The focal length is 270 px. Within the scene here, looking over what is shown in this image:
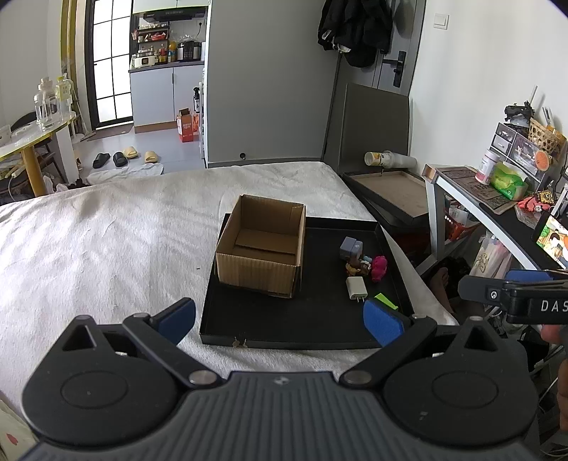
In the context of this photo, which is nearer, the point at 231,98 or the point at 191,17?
the point at 231,98

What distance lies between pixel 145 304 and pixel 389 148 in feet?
3.817

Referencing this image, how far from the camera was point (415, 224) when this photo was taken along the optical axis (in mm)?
759

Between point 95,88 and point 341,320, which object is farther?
point 95,88

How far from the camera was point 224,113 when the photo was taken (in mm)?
1637

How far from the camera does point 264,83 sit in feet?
5.117

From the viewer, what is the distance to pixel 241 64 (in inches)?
56.72

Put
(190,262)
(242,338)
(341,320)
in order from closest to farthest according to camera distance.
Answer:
(242,338) < (341,320) < (190,262)

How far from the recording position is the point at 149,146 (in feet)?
7.273

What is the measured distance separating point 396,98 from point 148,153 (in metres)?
1.907

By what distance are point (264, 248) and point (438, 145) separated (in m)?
0.932

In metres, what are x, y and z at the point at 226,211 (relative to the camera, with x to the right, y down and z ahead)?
(-0.157, -0.064, 0.745)

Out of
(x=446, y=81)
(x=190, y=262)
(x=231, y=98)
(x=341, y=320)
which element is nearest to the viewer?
(x=341, y=320)

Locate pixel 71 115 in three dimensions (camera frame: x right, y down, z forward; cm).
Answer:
(-94.2, -52.9, 80.1)

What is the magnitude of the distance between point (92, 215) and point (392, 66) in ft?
5.008

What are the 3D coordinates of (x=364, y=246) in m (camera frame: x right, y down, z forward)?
(0.216, 0.035, 0.657)

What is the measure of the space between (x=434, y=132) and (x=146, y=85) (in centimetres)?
273.7

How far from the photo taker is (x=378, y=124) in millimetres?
1065

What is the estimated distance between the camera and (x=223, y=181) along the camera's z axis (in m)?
0.871

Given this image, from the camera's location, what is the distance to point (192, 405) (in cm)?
4.6

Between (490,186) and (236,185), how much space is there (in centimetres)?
79.3

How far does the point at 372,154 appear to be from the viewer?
41.41 inches
